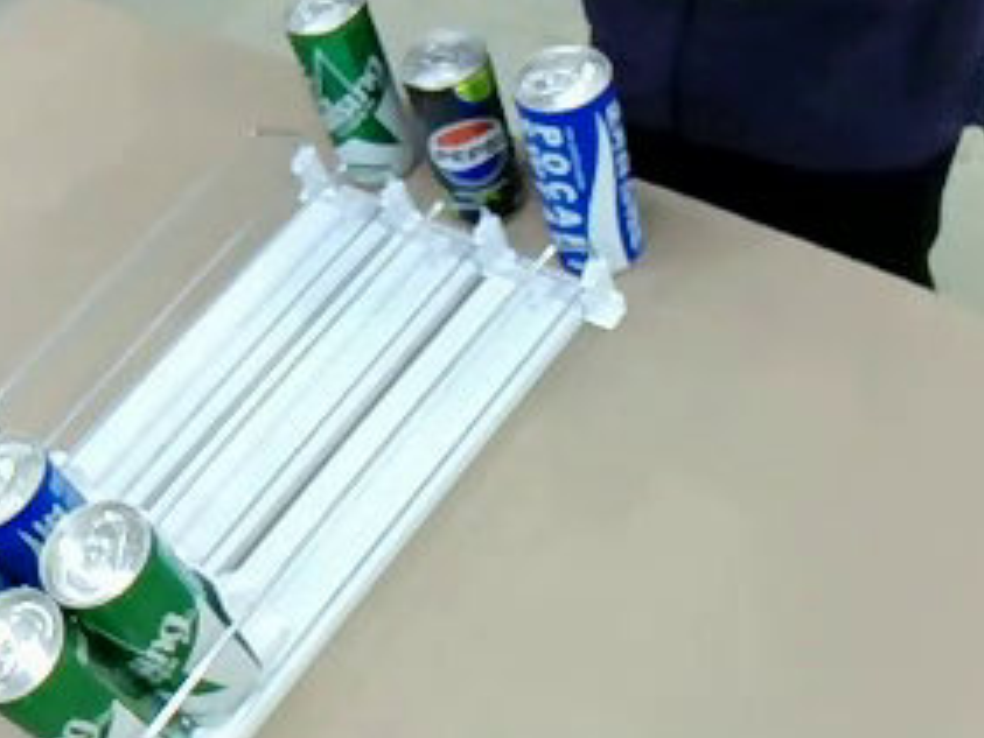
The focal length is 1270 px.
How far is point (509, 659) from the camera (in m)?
0.604
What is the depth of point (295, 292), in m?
0.754
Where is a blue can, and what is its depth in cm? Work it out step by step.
Pixel: (565, 92)
Edges: (535, 171), (627, 149)
Span in pixels = √((627 − 535)² + (171 − 149)²) = 95 px
True span ≈ 5.0 cm
Distance from the camera = focal length × true span / span in pixels = 1270 × 5.0 / 95 = 66.8 cm
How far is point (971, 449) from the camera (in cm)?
61.1
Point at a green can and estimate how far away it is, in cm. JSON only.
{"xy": [330, 26], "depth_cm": 70.0}
